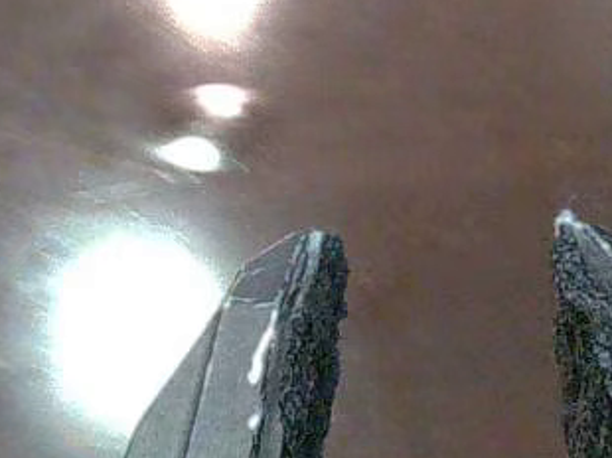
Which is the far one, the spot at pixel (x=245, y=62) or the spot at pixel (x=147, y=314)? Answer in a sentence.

Of the two, the spot at pixel (x=245, y=62) and the spot at pixel (x=147, y=314), the farther is the spot at pixel (x=245, y=62).

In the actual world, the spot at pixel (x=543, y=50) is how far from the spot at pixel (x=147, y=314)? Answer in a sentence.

The segment joining the spot at pixel (x=543, y=50) and the spot at pixel (x=147, y=314) has a length of 0.172 metres.

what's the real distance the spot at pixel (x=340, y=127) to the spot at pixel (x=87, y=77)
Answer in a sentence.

As the crow flies, the spot at pixel (x=340, y=127) to the spot at pixel (x=87, y=77) is 0.090 metres.

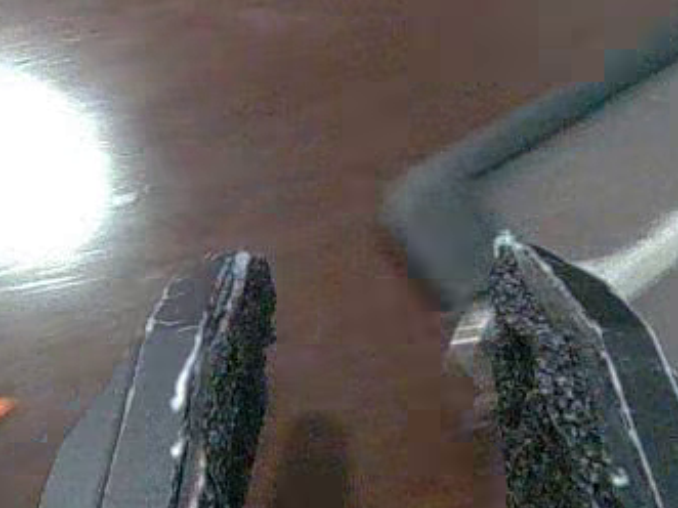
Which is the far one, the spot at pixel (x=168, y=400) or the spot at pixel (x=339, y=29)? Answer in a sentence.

Of the two, the spot at pixel (x=168, y=400) and the spot at pixel (x=339, y=29), the farther is the spot at pixel (x=339, y=29).

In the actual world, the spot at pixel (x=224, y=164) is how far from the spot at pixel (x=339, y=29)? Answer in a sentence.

The segment joining the spot at pixel (x=224, y=164) and the spot at pixel (x=339, y=29) has a length of 0.038 metres.

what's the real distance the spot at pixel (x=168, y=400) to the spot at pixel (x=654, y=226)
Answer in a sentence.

As the crow flies, the spot at pixel (x=168, y=400) to the spot at pixel (x=654, y=226) is 0.105 metres.

